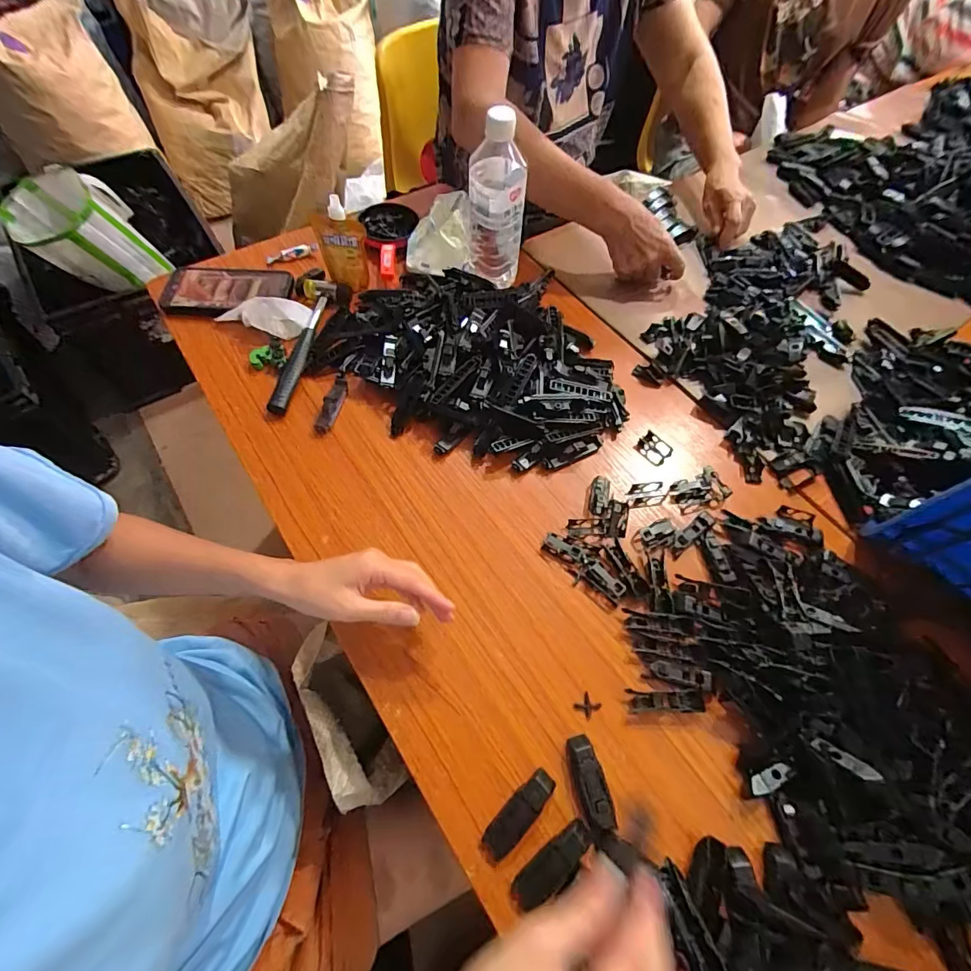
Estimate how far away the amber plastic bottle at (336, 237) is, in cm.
60.4
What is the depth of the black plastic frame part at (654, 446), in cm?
53.6
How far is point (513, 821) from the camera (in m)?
0.35
